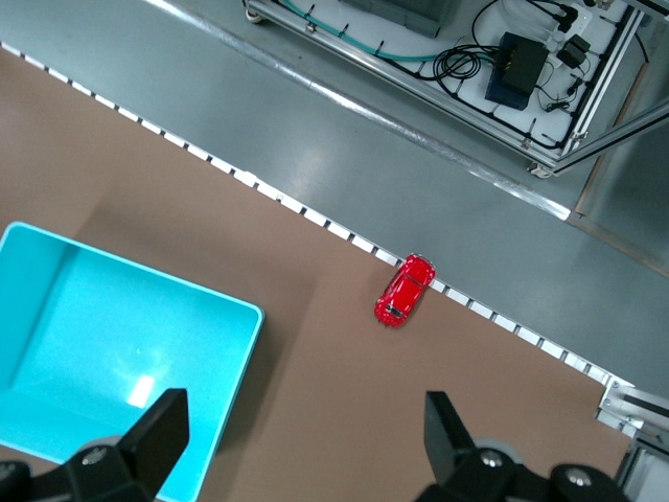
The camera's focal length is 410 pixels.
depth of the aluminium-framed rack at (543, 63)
about 125 centimetres
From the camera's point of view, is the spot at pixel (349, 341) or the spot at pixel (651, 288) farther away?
the spot at pixel (651, 288)
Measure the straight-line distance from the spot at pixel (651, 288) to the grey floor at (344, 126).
about 119 centimetres
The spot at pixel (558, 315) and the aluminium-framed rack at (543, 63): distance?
about 82 centimetres
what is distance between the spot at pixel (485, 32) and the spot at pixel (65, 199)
about 132 centimetres
